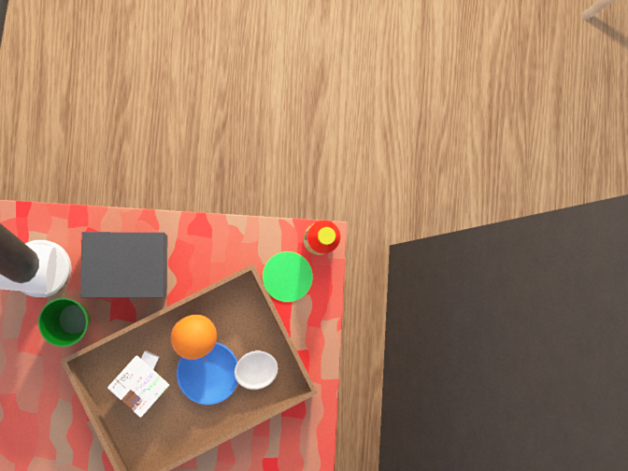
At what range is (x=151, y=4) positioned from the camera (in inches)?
94.44

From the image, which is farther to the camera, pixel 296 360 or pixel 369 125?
pixel 369 125

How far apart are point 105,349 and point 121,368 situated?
4.7cm

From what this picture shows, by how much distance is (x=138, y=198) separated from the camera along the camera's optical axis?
2361 mm

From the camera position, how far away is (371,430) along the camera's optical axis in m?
2.404

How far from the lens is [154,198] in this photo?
2.367m

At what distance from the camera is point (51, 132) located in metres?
2.342

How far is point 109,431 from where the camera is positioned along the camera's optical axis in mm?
1482

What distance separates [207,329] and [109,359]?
0.697ft

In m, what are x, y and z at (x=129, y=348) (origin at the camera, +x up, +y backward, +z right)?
(-0.209, -1.495, -0.343)

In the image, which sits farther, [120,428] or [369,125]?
[369,125]

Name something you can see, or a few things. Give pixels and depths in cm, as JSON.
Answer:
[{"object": "cup", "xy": [64, 321], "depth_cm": 148.2}, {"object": "box", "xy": [123, 264], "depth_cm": 141.0}, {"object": "bowl", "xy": [256, 370], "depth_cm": 150.4}]

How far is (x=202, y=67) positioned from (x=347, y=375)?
1009 millimetres

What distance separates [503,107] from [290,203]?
2.355 feet

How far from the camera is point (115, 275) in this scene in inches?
55.42

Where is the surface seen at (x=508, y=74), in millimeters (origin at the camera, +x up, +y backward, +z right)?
(494, -2518, 596)

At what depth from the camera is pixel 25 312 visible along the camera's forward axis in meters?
1.479

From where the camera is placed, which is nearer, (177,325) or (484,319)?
(177,325)
